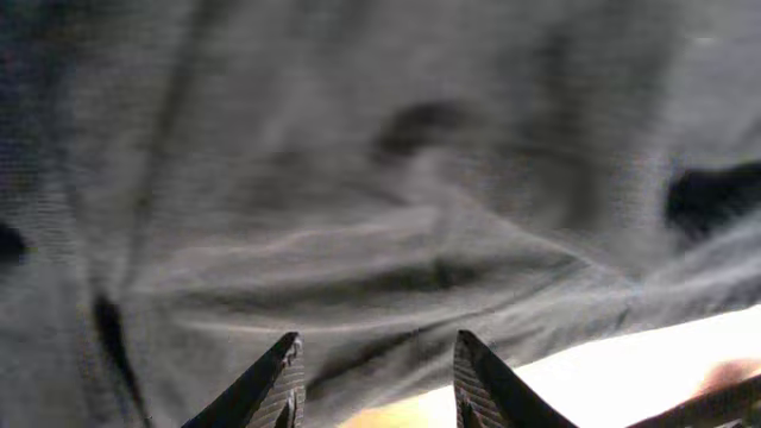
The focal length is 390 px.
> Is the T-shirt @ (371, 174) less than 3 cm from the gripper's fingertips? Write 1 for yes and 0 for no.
0
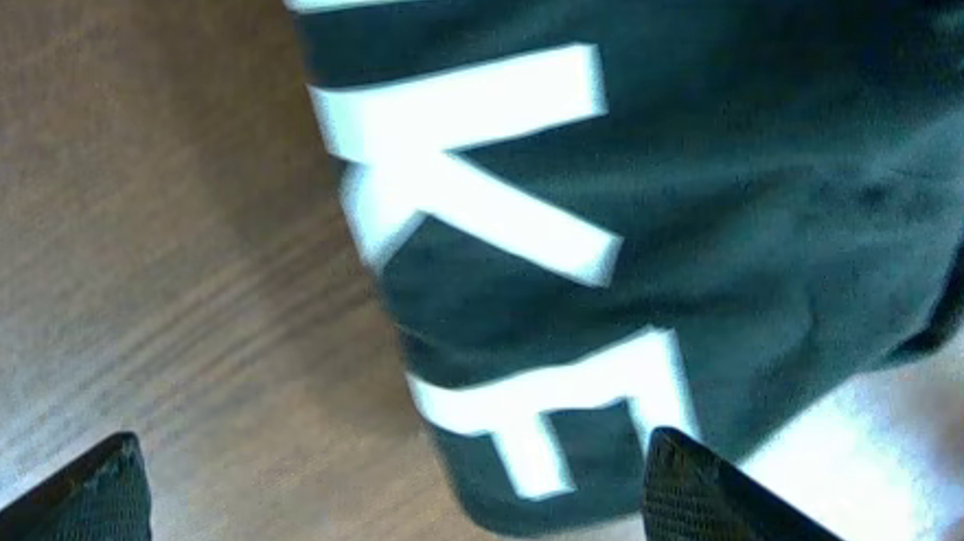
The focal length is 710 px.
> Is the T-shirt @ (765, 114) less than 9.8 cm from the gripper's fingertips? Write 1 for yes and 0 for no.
0
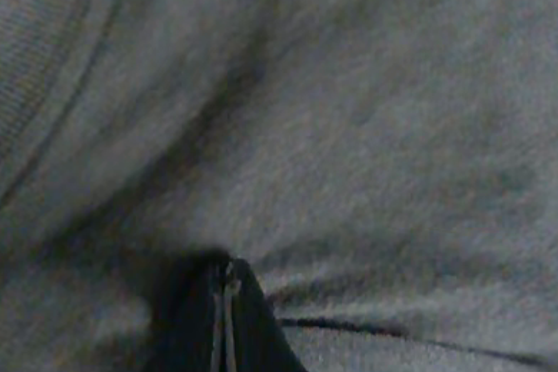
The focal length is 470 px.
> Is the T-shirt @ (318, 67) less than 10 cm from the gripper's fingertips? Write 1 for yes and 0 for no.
1
